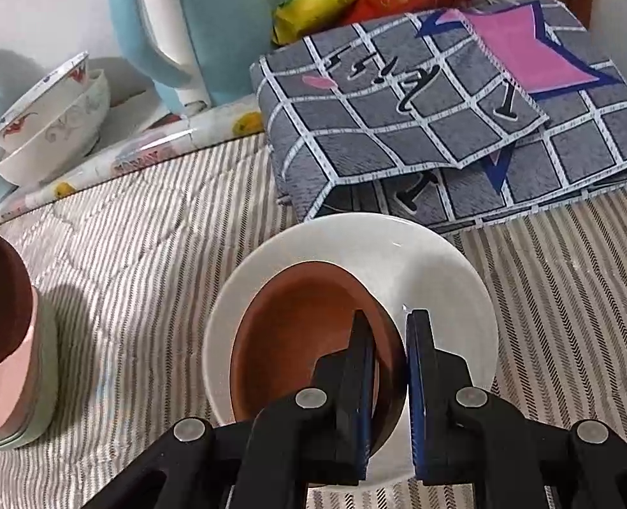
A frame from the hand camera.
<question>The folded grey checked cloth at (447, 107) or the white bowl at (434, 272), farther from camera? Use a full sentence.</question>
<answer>Of the folded grey checked cloth at (447, 107) and the white bowl at (434, 272), the one sitting further away is the folded grey checked cloth.</answer>
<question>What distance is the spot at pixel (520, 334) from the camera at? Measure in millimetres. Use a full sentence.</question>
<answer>The spot at pixel (520, 334) is at a depth of 182 millimetres.</answer>
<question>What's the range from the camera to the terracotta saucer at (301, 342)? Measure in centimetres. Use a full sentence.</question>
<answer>The terracotta saucer at (301, 342) appears at a camera distance of 12.8 centimetres.</answer>
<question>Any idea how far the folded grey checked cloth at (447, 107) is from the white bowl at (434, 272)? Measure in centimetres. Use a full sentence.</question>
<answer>The actual distance between the folded grey checked cloth at (447, 107) and the white bowl at (434, 272) is close to 13.3 centimetres.</answer>
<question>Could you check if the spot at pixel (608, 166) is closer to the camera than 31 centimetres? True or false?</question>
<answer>true</answer>
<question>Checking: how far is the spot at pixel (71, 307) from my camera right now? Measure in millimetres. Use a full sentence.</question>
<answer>Relative to the camera, the spot at pixel (71, 307) sits at a depth of 294 millimetres.</answer>
